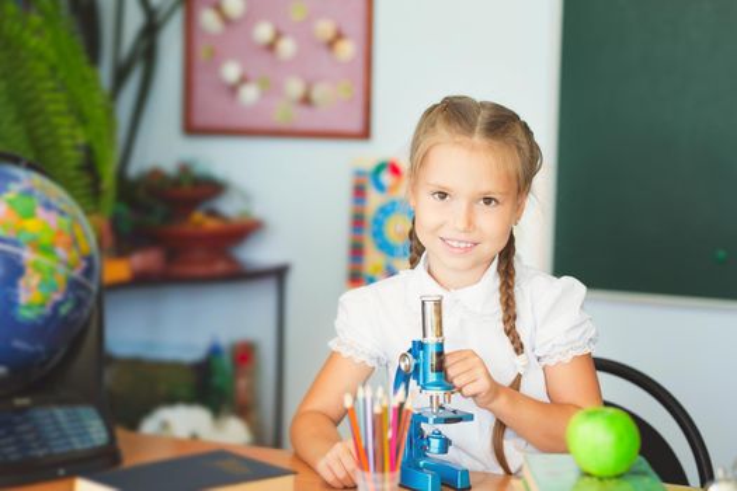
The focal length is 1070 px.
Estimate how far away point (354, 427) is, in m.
1.208
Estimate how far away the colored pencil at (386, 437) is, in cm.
119.0
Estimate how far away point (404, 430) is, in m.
1.204
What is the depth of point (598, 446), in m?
1.177
